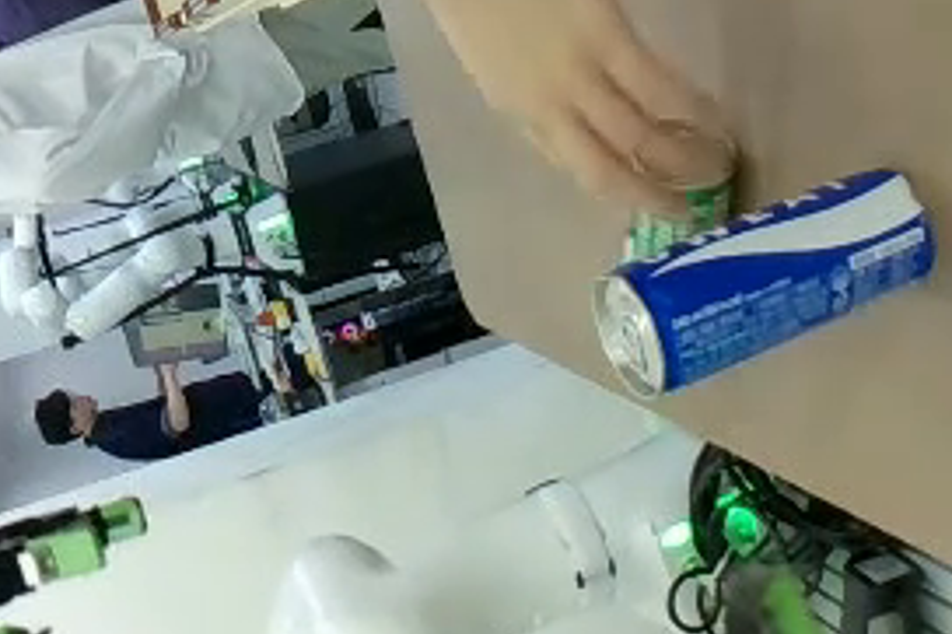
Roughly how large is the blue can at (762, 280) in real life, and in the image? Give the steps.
True span ≈ 14.0 cm
Edges: (603, 346), (923, 214)
Apparent span = √((923 - 603)² + (346 - 214)²) = 346 px
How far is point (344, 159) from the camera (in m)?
3.431
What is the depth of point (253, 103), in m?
2.075
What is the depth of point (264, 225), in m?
3.279
